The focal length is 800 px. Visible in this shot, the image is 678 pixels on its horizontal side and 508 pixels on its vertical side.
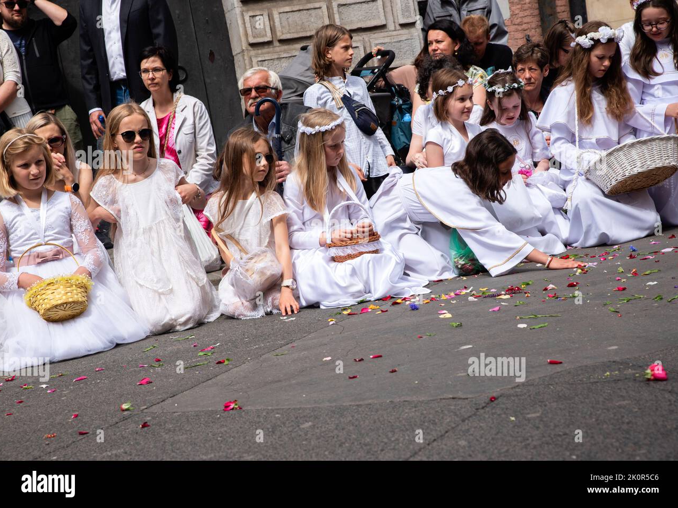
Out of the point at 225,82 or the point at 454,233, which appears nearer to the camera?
the point at 454,233

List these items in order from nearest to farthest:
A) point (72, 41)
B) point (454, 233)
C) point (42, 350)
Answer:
point (42, 350) < point (454, 233) < point (72, 41)

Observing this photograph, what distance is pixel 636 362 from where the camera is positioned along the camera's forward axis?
3.32 m

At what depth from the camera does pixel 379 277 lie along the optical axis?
19.7 ft

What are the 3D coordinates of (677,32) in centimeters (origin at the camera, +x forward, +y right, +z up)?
(729, 306, 201)

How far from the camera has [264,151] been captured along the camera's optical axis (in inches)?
239

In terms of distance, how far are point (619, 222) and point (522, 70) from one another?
7.50 feet

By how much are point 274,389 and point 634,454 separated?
70.6 inches

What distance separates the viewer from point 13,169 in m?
5.64

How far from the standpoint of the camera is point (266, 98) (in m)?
6.67

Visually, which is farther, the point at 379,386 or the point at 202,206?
the point at 202,206

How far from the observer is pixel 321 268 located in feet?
19.5

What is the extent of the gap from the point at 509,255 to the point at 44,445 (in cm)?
378

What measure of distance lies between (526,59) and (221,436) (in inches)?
249

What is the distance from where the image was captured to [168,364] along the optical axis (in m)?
4.68

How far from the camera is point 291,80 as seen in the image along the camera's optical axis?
8352 mm

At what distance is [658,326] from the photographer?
3.84 metres

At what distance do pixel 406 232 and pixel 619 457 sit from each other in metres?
4.29

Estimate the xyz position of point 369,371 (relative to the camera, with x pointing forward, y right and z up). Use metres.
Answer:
(3.85, 0.14, -0.56)

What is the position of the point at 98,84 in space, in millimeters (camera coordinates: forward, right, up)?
(8285, -2474, 1744)

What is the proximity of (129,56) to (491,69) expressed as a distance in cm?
395
